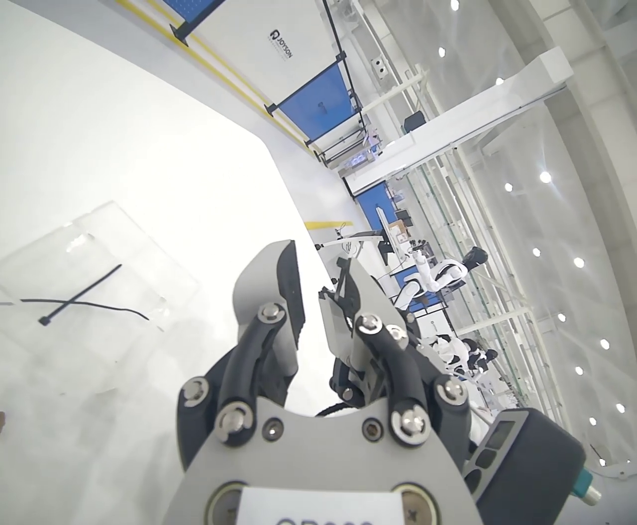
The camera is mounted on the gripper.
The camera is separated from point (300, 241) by 22.5 in.
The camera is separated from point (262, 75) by 96.4 in.
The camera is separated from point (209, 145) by 15.4 in.
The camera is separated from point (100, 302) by 6.7 in.
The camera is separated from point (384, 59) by 165.9 in.
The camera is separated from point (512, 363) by 195.3 in.
